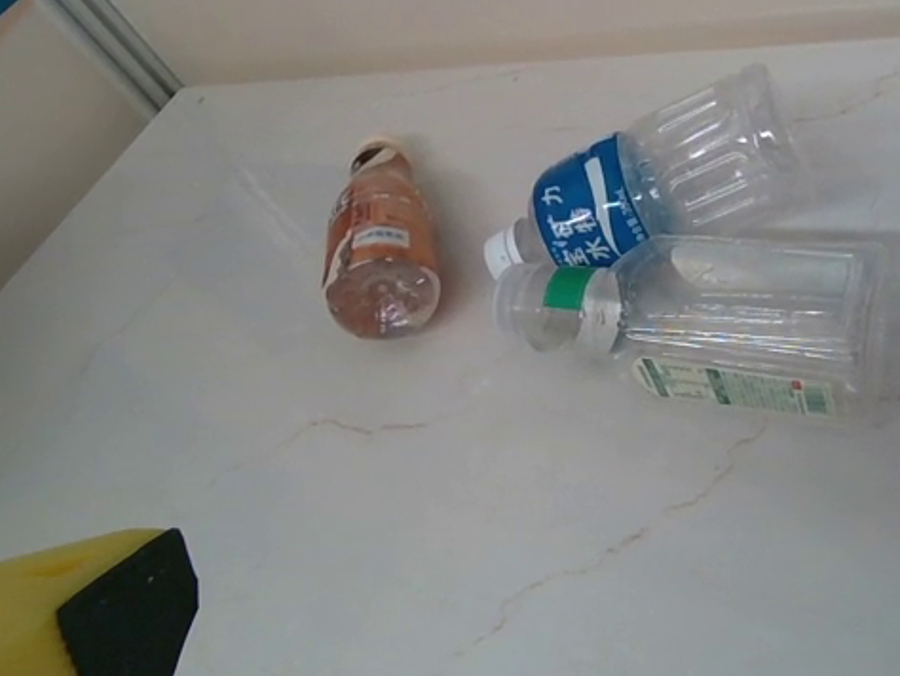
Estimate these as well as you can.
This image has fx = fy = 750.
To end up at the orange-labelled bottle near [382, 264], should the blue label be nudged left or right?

left

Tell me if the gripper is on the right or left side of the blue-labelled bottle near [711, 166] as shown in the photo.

left

